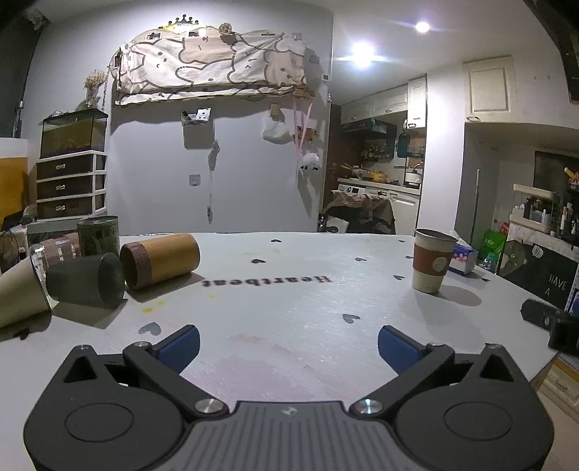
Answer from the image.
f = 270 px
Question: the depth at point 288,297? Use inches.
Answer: 16.1

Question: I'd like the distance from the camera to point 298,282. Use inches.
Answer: 18.5

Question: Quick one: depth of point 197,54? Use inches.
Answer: 39.0

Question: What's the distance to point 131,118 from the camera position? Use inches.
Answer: 40.9

